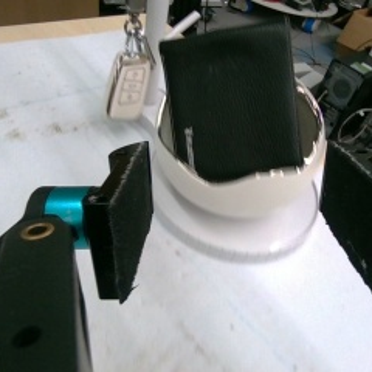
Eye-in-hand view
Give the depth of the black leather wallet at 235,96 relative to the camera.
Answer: Around 24.3 centimeters
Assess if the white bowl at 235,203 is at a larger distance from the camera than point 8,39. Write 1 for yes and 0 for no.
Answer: 0
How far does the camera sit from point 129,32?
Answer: Around 33.2 centimeters
